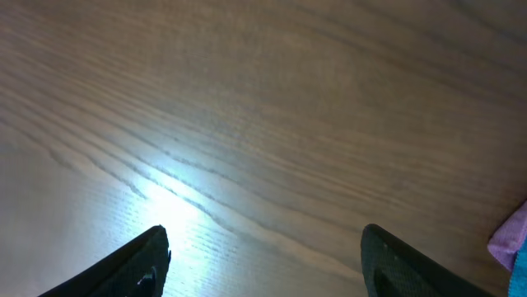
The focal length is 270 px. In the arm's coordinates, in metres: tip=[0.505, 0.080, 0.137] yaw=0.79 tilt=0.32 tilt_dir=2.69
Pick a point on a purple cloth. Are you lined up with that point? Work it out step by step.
Purple cloth: pixel (507, 239)
Spot straight below the gripper: (279, 165)
Error right in the image ~ 0.184 m
Error up in the image ~ -0.051 m
Image right, in the arm's axes = (cos(yaw), sin(yaw)) = (cos(0.79), sin(0.79)) = (0.704, 0.710)
Image up, in the arm's axes = (-sin(yaw), cos(yaw)) = (-0.710, 0.704)
Move = error right * image right + error up * image up = 0.184 * (0.704, 0.710) + (-0.051) * (-0.710, 0.704) = (0.166, 0.095) m
New position = tip + move = (0.505, 0.080) + (0.166, 0.095) = (0.671, 0.175) m
Distance to move = sqrt(0.166**2 + 0.095**2) = 0.191 m
Lined up (within 0.02 m)? 0.191 >= 0.02, so no
